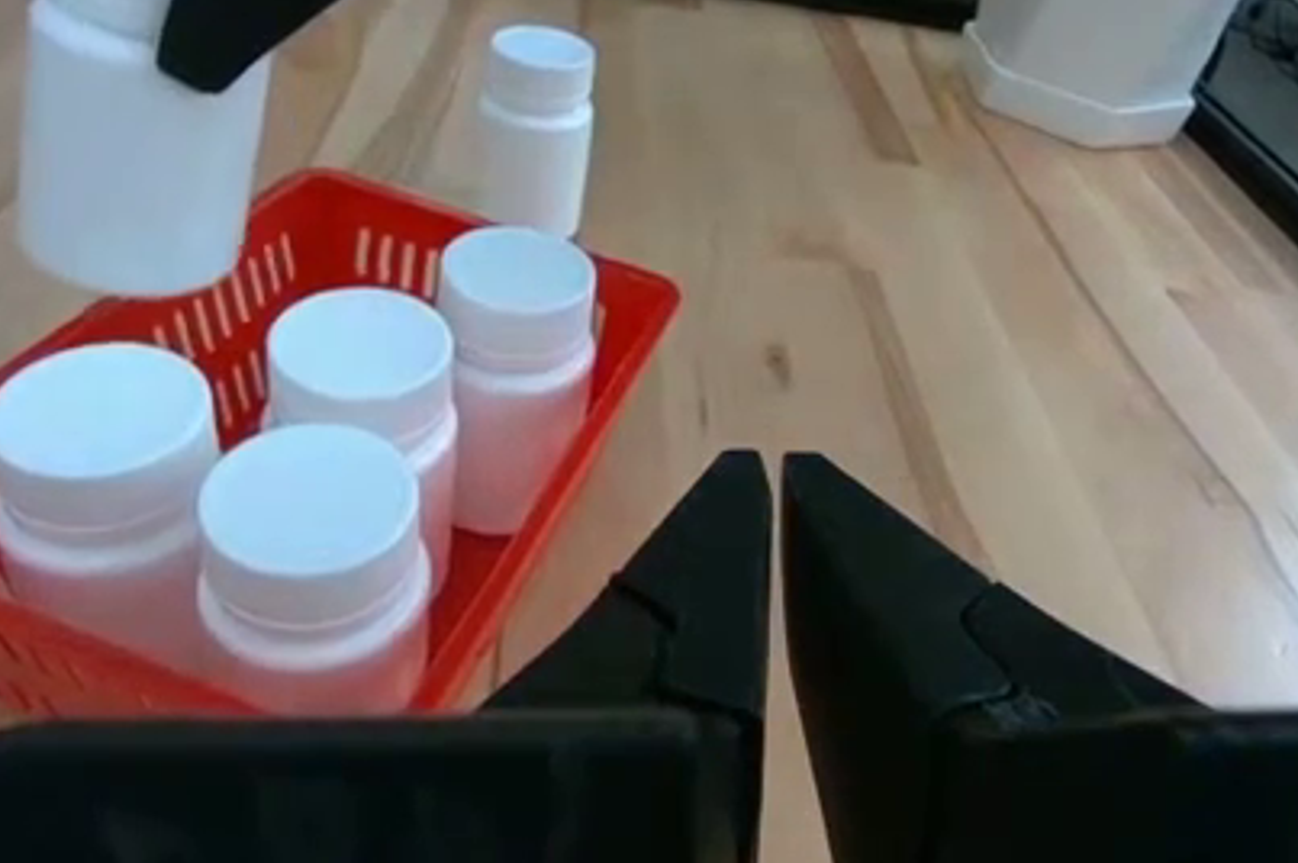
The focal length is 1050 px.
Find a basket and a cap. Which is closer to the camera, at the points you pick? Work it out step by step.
Basket: pixel (339, 233), depth ≈ 29.2 cm
Cap: pixel (310, 539), depth ≈ 17.1 cm
Comparison: 17.1 < 29.2
Closer: cap
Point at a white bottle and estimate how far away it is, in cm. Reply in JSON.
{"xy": [140, 146], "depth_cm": 18.6}
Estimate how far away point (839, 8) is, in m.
0.67
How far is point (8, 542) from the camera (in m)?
0.18
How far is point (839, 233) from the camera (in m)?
0.44
